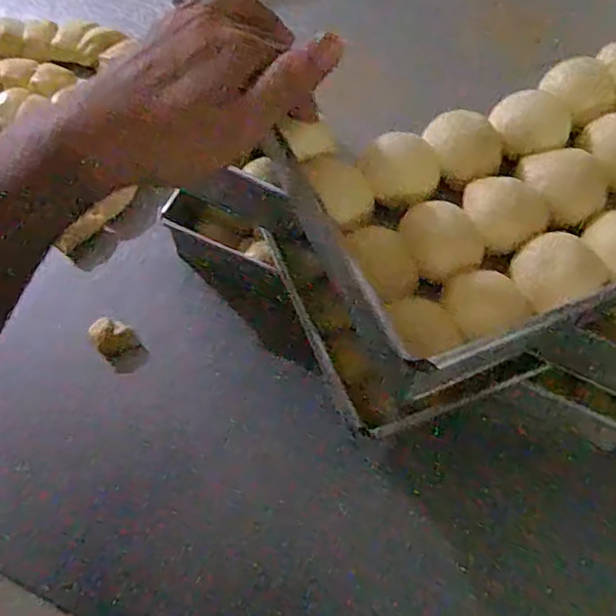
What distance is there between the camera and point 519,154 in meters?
0.327

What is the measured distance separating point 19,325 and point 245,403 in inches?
7.87

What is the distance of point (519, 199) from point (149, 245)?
363 mm

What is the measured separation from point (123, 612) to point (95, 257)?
0.970 ft

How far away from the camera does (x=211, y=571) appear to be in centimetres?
44.1

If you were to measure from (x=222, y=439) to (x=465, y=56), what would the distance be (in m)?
0.396

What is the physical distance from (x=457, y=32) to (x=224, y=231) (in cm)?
27.0

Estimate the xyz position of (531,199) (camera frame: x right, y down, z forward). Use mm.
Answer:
(116, -57, 305)

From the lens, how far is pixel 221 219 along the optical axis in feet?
1.692

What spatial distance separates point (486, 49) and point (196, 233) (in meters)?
0.301

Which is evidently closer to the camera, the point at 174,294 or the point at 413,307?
the point at 413,307

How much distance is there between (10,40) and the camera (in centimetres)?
63.6

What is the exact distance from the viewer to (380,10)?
50.6 cm

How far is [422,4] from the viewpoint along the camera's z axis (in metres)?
0.505

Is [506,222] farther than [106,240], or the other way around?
[106,240]

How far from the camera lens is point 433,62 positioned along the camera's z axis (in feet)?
1.695

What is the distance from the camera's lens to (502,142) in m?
0.327

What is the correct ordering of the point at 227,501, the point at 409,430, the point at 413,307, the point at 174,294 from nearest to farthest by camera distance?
the point at 413,307 < the point at 409,430 < the point at 227,501 < the point at 174,294

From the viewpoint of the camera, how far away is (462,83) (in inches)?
20.28

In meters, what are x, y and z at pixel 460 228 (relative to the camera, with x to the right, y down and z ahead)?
(0.078, -0.041, 0.299)

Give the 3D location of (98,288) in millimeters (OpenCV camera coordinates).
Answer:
(-189, -19, 522)

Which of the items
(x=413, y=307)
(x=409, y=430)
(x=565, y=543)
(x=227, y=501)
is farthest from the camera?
(x=227, y=501)

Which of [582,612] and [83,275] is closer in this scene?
[582,612]
